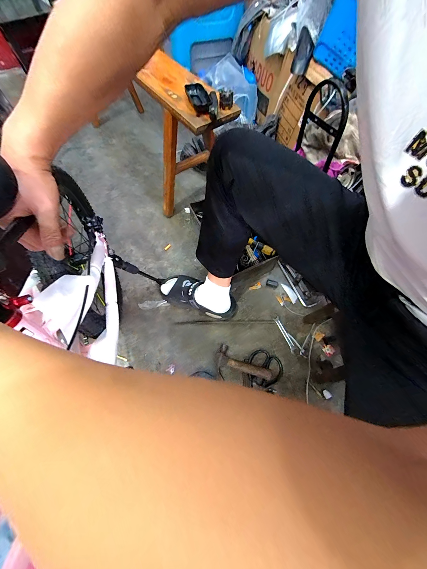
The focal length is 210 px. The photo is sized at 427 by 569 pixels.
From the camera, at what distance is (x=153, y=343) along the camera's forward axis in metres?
0.71

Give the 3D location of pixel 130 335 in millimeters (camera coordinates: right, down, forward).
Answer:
(-283, 173, 712)

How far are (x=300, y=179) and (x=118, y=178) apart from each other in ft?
3.09

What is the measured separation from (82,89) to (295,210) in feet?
1.23

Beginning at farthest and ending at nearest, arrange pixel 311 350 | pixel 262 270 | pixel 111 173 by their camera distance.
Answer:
1. pixel 111 173
2. pixel 262 270
3. pixel 311 350

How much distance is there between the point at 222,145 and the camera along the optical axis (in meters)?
0.40

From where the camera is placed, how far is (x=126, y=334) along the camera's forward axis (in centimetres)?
71.1

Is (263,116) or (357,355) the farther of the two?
(263,116)

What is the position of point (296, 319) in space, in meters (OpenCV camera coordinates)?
(0.299, 0.127, 0.752)

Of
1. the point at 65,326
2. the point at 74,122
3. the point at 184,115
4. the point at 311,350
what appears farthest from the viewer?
the point at 311,350

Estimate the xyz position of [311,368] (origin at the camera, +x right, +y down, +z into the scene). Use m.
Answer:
(0.326, 0.279, 0.701)

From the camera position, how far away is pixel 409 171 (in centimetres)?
17.5

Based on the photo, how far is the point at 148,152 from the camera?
1.13m

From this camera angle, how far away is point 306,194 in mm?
418

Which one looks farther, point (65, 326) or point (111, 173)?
point (111, 173)

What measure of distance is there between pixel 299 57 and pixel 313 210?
677 millimetres

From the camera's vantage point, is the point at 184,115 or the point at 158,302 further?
the point at 158,302

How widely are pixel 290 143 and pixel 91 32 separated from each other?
0.86 m

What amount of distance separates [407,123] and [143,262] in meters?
0.80

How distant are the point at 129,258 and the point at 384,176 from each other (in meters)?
0.82

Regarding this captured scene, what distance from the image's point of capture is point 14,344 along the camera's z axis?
0.12 m

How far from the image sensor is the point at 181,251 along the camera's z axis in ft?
2.83

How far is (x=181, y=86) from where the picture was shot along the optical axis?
27.18 inches
